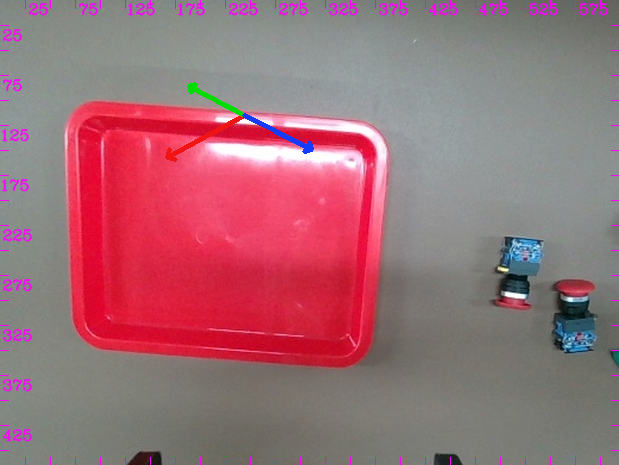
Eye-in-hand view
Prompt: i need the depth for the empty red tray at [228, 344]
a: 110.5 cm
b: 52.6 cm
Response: b

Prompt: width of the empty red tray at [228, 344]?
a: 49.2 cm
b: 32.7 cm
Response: b

